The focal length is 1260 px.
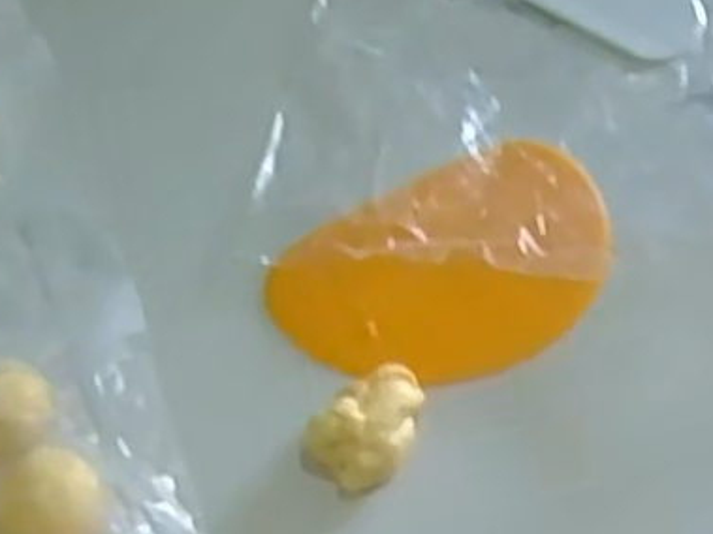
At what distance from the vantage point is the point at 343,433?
45.7cm

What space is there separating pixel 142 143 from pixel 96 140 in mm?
20

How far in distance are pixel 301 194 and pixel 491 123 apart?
0.095m

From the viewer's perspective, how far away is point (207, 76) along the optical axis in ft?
1.938

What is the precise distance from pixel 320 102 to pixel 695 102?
17.5cm

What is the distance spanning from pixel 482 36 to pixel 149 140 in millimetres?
169

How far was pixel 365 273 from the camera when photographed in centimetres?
50.8

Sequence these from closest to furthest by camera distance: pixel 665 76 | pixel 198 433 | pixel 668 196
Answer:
1. pixel 198 433
2. pixel 668 196
3. pixel 665 76

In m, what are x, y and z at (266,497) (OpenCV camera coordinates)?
(-0.033, 0.086, 0.471)

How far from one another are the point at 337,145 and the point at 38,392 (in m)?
0.172

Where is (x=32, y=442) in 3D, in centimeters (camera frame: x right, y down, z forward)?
(-11.6, 6.3, 46.2)

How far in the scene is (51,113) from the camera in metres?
0.569

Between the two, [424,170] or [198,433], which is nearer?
[198,433]

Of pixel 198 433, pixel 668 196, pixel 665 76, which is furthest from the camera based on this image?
pixel 665 76

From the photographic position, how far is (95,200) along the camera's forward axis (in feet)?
1.808

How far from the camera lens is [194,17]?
0.610m

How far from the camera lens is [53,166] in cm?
55.7

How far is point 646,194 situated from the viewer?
1.759 ft

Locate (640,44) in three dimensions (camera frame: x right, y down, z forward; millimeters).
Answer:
(139, -109, 606)

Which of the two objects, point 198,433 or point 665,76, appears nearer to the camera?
point 198,433

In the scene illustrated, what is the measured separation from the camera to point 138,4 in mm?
613

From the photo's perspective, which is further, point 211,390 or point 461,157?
point 461,157

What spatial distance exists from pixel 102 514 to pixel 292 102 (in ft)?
0.715
